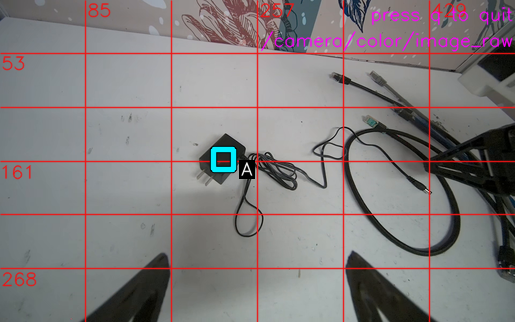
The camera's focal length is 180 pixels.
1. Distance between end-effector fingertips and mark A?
~5.4 in
